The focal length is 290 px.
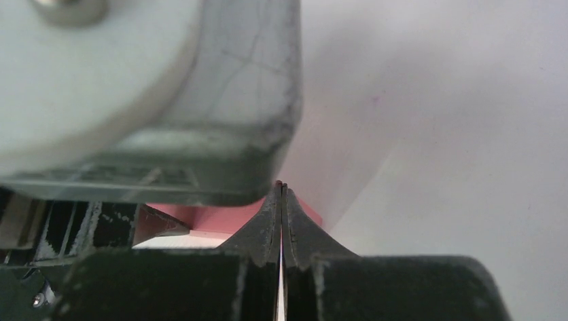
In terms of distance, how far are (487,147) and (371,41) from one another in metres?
0.144

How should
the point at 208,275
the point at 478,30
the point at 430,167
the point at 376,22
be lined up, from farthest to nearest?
1. the point at 376,22
2. the point at 478,30
3. the point at 430,167
4. the point at 208,275

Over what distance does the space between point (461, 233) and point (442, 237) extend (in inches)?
0.51

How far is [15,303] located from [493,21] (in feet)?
1.717

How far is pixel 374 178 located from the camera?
0.779ft

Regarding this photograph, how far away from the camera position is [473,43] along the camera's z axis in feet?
0.834

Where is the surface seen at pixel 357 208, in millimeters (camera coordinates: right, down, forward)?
(58, 38, 232)

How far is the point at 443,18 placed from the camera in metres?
0.272

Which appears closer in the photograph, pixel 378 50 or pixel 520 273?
pixel 520 273

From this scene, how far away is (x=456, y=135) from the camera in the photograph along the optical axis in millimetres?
230

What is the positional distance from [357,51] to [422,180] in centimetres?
14.2

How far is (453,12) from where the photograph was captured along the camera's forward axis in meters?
0.272

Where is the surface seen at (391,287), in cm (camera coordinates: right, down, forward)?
(1.1, 1.3, 3.1)

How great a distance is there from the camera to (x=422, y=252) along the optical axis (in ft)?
0.681

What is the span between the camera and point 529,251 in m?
0.189

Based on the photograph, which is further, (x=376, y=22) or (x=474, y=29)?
(x=376, y=22)

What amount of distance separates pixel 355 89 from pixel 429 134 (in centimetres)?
7.7

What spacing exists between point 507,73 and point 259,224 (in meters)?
0.254

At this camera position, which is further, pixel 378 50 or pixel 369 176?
pixel 378 50

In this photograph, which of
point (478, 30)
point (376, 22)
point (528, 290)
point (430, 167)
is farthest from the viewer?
point (376, 22)

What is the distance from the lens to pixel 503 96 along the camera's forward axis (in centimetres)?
23.1

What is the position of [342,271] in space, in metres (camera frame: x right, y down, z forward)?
(0.006, 0.012, 0.032)

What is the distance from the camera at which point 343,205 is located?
236mm
